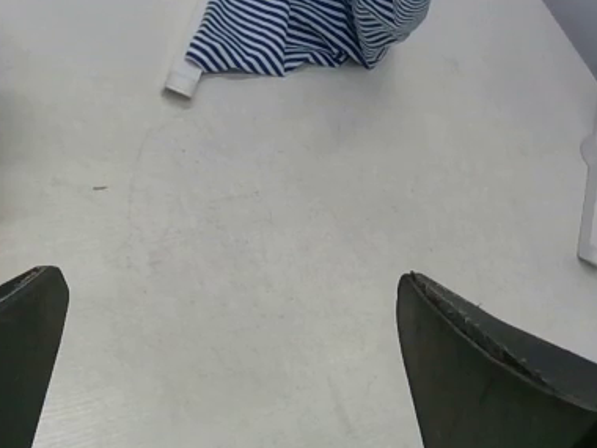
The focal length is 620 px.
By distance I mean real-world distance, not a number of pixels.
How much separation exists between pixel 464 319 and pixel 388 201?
54.0 centimetres

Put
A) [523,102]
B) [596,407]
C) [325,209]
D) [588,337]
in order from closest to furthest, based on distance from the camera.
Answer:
1. [596,407]
2. [325,209]
3. [588,337]
4. [523,102]

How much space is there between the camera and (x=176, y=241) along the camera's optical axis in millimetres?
535

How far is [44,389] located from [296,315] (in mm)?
417

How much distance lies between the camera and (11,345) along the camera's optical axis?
115 mm

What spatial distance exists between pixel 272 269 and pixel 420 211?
0.185 metres

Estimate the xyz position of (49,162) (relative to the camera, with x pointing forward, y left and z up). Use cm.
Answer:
(52.2, 21.7, 5.3)

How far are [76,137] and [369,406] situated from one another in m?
0.350

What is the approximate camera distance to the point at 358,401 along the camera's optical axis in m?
0.531

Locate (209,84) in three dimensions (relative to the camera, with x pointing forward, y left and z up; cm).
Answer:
(62.8, 9.2, 14.4)

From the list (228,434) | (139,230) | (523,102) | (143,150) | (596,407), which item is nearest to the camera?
(596,407)

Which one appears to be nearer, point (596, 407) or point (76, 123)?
point (596, 407)

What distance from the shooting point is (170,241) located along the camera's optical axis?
1.746 feet

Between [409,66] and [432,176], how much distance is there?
0.156 m

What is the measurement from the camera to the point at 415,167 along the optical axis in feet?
2.230

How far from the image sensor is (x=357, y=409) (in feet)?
1.730

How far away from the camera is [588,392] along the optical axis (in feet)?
0.264

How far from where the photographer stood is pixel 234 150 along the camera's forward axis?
0.602 metres

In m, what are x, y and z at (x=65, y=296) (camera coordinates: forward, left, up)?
(0.150, 0.058, -0.018)

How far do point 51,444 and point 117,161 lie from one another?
0.246 meters

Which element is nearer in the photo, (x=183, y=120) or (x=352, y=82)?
(x=183, y=120)

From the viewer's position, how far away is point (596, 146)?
78.2 centimetres

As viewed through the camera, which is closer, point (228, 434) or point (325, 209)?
point (228, 434)
